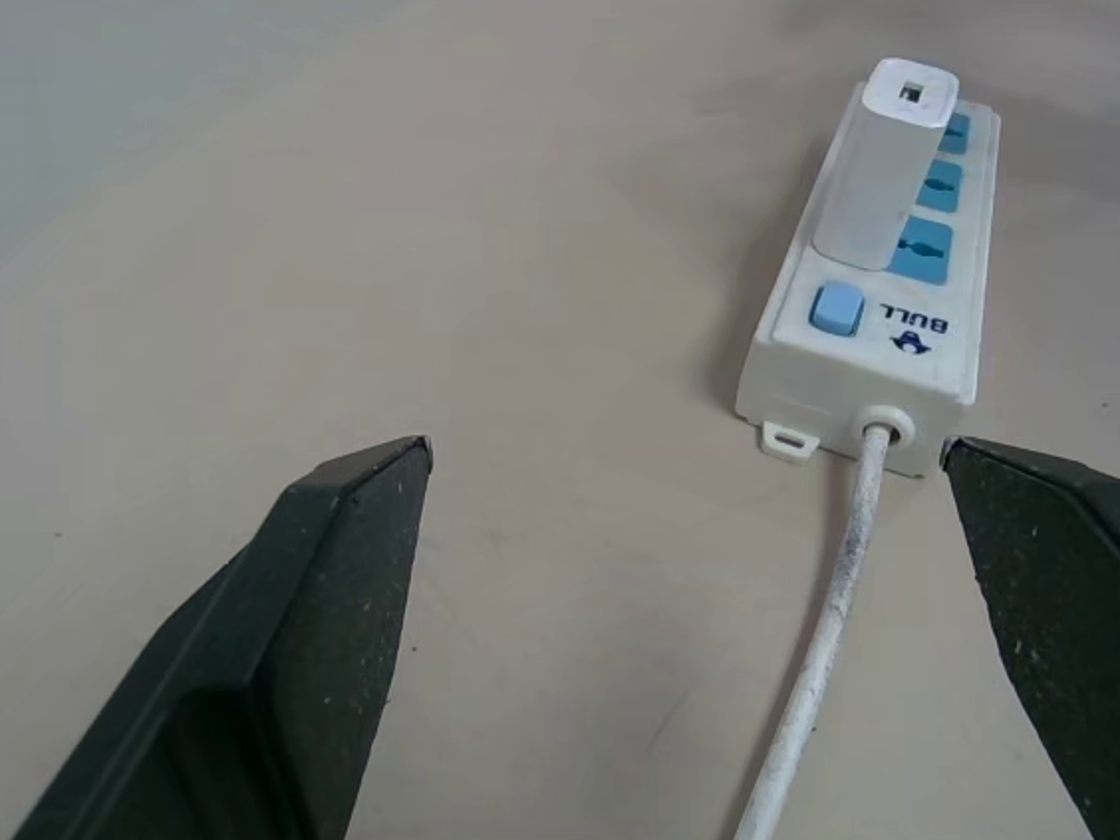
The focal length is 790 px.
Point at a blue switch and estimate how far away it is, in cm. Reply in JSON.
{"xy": [837, 306], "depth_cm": 20.6}
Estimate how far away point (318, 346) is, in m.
0.231
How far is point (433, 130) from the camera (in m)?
0.314
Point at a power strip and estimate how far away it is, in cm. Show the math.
Pixel: (858, 346)
Edge pixels: (845, 453), (904, 128)
Apparent size = √((904 − 845)² + (453 − 128)²) = 330 px
Real size ≈ 8.5 cm
Depth = focal length × real size ÷ apparent size = 790 × 8.5 ÷ 330 = 20.3 cm
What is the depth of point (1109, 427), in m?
0.240
